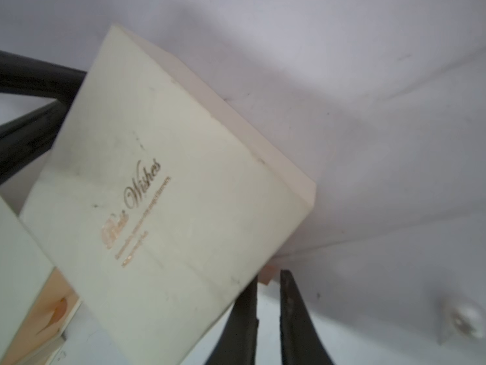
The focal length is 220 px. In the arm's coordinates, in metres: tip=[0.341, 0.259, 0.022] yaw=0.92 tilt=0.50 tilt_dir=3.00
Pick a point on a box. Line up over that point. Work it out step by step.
Box: at (164, 194)
Where the gripper would land: (273, 276)
Error right in the image ≈ -0.032 m
Error up in the image ≈ 0.040 m
Image right, in the arm's axes = (cos(yaw), sin(yaw)) = (cos(0.92), sin(0.92)) = (0.606, 0.796)
Image up, in the arm's axes = (-sin(yaw), cos(yaw)) = (-0.796, 0.606)
Move = error right * image right + error up * image up = -0.032 * (0.606, 0.796) + 0.040 * (-0.796, 0.606) = (-0.051, -0.001) m
New position = tip + move = (0.341, 0.259) + (-0.051, -0.001) = (0.290, 0.258) m
Distance to move = sqrt((-0.051)^2 + (-0.001)^2) = 0.051 m
Lined up to begin with (within 0.02 m)? 0.051 >= 0.02, so no
